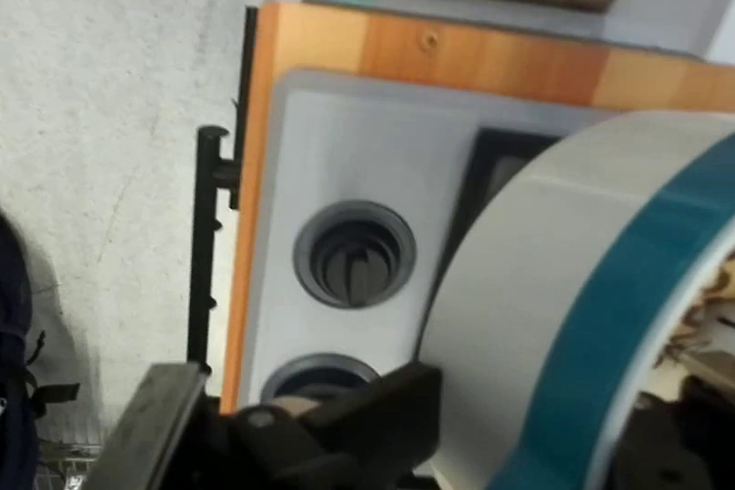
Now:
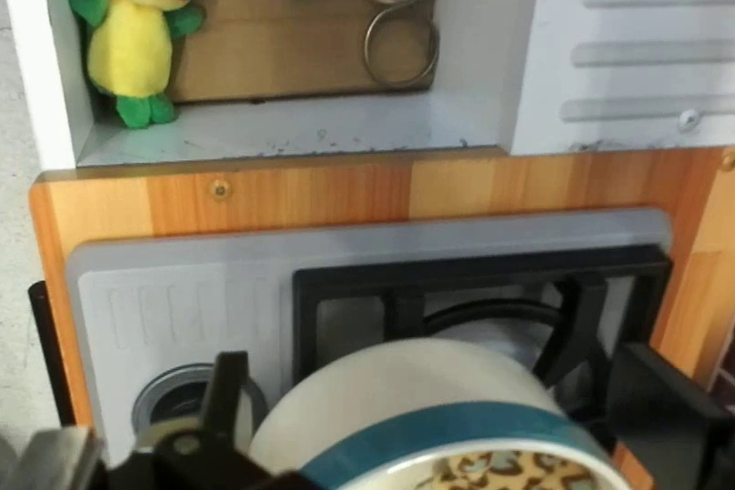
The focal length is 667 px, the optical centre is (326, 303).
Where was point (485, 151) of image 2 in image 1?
[677, 56]
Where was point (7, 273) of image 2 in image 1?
[102, 166]
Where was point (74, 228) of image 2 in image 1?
[290, 52]
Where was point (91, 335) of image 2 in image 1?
[283, 155]
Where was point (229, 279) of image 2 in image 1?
[421, 126]
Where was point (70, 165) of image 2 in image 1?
out of view
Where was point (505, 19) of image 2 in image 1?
out of view
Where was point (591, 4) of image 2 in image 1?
out of view
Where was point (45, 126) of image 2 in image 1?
out of view
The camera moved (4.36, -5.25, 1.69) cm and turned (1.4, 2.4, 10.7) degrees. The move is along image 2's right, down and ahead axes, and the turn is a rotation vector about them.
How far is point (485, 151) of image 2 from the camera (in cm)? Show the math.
Same point in image 1: (677, 56)
Lens distortion: small
With the camera's turn undone = (677, 56) rotated by (-1.4, -2.4, -10.7) degrees = (591, 22)
Parallax in y = 22 - 151 = -129 px
Pixels from centre = 22 - 303 = -281 px
Depth = (focal length * move down - pixels from centre * move ahead) / parallax = (667 * (-5.25) - (-281) * 1.69) / (-129) = (-3501.75 - (-474.89)) / (-129) = -3026.86 / (-129) = 23.5 cm
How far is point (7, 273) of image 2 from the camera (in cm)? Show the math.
Same point in image 1: (102, 166)
Lens distortion: small
With the camera's turn undone = (102, 166) rotated by (-1.4, -2.4, -10.7) degrees = (51, 228)
Parallax in y = 228 - 273 = -45 px
Pixels from centre = 228 - 303 = -75 px
Depth = (focal length * move down - pixels from centre * move ahead) / parallax = (667 * (-5.25) - (-75) * 1.69) / (-45) = (-3501.75 - (-126.75)) / (-45) = -3375 / (-45) = 75.0 cm
